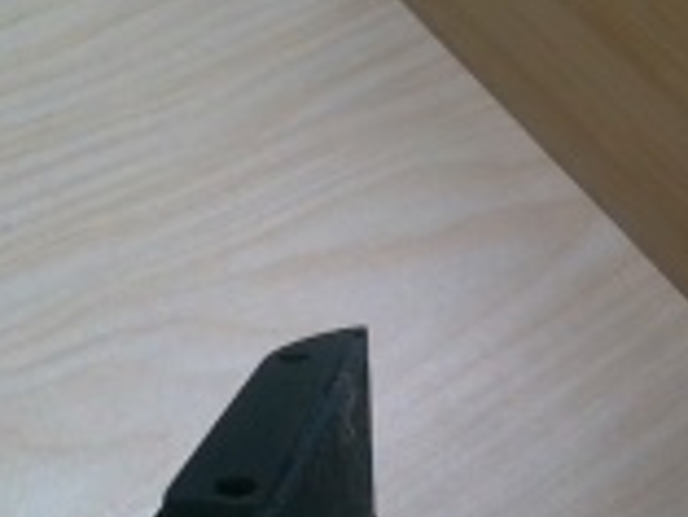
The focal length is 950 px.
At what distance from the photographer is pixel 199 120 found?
0.218 m

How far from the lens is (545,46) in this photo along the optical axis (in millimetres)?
187

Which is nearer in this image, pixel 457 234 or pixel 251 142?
pixel 457 234

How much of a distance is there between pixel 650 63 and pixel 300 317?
78 millimetres

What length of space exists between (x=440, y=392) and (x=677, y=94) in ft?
0.214

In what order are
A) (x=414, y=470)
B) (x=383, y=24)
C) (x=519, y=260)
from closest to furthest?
(x=414, y=470), (x=519, y=260), (x=383, y=24)

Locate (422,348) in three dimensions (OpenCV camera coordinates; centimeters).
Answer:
(1.5, 1.6, 17.5)

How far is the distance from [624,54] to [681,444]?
0.069 m

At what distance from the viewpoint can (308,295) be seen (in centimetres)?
18.5

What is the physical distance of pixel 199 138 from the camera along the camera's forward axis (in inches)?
8.43

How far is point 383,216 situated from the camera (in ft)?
0.643

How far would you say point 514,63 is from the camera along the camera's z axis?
0.201 m

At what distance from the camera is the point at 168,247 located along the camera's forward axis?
0.195 m

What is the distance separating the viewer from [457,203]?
19.7 centimetres

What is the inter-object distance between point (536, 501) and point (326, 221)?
0.073 metres

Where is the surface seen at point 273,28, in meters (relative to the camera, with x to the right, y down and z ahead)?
(-0.015, -0.053, 0.236)

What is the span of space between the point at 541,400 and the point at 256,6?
127mm

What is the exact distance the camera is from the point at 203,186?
0.205 metres

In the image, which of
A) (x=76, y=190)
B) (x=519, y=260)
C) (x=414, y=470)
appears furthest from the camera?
(x=76, y=190)

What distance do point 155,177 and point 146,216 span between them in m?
0.010

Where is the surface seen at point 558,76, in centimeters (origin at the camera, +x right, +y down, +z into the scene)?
(4.2, -3.6, 18.7)

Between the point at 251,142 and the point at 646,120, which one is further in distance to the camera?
the point at 251,142

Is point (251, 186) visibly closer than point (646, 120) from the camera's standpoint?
No
